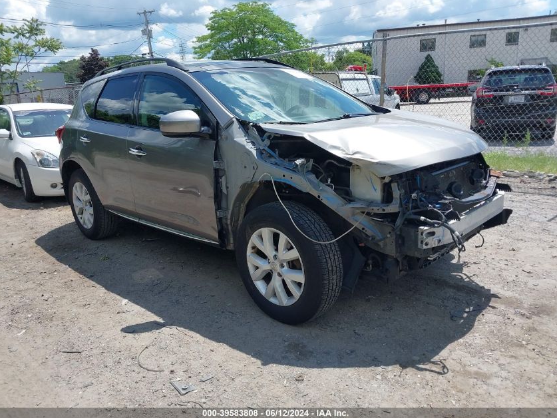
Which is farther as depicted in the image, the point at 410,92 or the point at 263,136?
the point at 410,92

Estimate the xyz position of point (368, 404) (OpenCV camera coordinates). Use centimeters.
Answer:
(49, 107, 264)

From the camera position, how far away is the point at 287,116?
12.9 ft

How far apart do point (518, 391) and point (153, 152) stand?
332 centimetres

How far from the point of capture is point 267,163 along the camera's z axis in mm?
3418

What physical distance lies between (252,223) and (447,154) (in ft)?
4.84

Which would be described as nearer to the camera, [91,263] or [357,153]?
[357,153]

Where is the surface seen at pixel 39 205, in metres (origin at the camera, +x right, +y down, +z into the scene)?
(-3.93, -0.06, 7.88)

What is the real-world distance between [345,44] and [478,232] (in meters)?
5.28

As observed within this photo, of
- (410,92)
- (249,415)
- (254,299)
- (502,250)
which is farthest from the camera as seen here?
(410,92)

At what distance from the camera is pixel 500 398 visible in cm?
263

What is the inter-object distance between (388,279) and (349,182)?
71 centimetres

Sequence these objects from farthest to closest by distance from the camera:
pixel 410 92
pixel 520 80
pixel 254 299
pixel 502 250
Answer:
pixel 410 92
pixel 520 80
pixel 502 250
pixel 254 299

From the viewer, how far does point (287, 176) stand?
3299mm

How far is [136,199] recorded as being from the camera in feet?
15.5

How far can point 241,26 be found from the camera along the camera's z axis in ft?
123

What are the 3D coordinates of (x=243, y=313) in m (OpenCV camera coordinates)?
(-0.27, 0.81, 3.74)

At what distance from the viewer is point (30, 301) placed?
13.9ft

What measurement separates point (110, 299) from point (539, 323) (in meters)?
3.38

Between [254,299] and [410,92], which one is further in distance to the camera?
[410,92]

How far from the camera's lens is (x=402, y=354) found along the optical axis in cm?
308

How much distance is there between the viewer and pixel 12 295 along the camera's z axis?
440 centimetres

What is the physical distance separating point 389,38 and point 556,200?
337 cm
